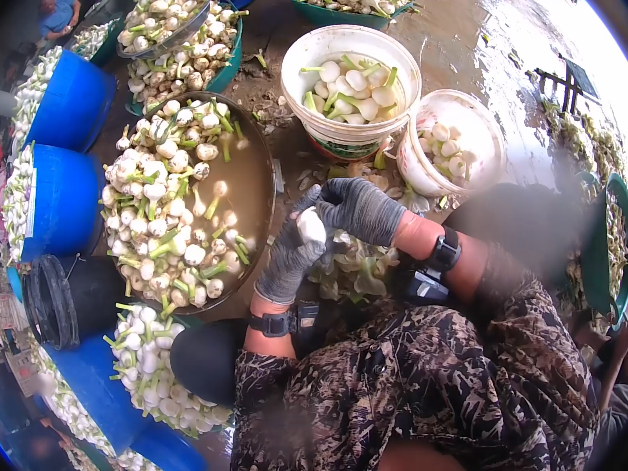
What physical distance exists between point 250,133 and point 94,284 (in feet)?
2.601

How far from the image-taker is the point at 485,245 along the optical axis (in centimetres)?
25.5

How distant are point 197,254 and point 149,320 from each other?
0.915ft

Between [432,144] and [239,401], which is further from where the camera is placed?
[432,144]

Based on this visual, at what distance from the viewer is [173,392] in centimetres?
51.1

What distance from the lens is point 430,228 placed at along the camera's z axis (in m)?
0.263

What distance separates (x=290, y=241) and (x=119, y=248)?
0.567m

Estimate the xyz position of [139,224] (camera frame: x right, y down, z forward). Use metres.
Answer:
(-0.426, -0.030, 0.477)

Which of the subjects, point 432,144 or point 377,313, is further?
point 432,144

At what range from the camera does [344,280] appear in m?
0.682

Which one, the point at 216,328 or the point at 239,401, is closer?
the point at 239,401

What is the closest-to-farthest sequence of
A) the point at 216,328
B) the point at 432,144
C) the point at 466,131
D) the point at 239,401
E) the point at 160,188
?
the point at 239,401 → the point at 216,328 → the point at 160,188 → the point at 466,131 → the point at 432,144

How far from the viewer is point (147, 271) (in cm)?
51.1

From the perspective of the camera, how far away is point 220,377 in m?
0.336

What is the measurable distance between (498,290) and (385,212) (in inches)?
7.30

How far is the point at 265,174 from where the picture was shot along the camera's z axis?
0.550 meters

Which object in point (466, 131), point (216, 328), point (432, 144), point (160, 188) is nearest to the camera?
point (216, 328)

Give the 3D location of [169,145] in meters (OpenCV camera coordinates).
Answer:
(-0.343, -0.217, 0.472)

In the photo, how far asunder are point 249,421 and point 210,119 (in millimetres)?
625

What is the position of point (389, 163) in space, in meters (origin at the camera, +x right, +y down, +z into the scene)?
(0.233, -0.223, 0.700)

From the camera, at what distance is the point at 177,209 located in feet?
1.759

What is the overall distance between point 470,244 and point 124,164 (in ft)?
2.173

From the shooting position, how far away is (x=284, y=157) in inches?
28.66
